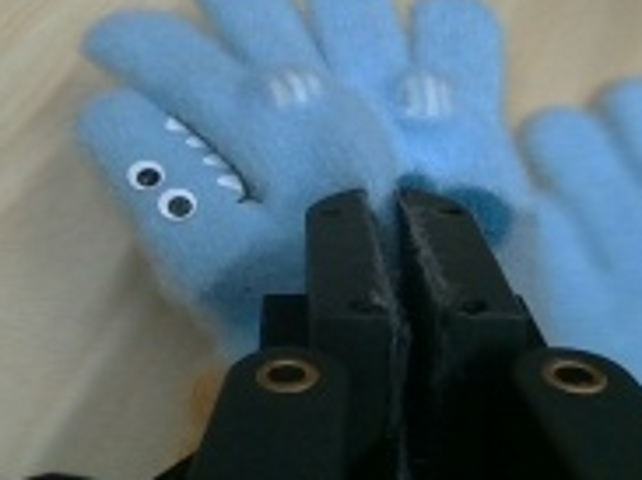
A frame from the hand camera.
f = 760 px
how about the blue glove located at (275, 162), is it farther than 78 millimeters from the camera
Yep.
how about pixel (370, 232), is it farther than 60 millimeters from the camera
Yep.
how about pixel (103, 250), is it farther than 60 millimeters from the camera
Yep.
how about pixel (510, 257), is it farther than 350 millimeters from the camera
Nope.
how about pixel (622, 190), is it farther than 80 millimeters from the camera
Yep.
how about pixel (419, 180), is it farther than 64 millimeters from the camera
Yep.
